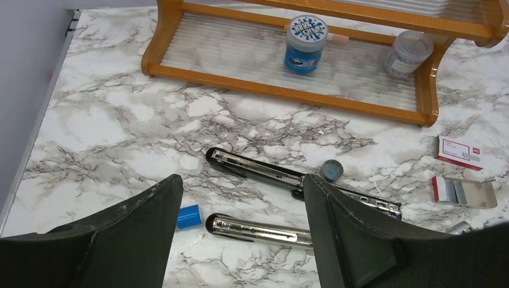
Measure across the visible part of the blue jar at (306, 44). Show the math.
Actual size ~ 6.0 cm
Edge pixels: (286, 41), (324, 47)
Size in pixels = sqrt((324 - 286)**2 + (47 - 41)**2) = 38 px
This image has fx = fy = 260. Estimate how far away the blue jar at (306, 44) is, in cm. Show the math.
Distance from the camera = focal length * actual size / size in pixels = 260 * 6.0 / 38 = 41.1 cm
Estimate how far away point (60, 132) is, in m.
0.415
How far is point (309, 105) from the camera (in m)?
0.450
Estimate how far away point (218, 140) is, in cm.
41.6
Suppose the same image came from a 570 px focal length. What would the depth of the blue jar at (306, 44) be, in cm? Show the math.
Distance from the camera = focal length * actual size / size in pixels = 570 * 6.0 / 38 = 90.0 cm
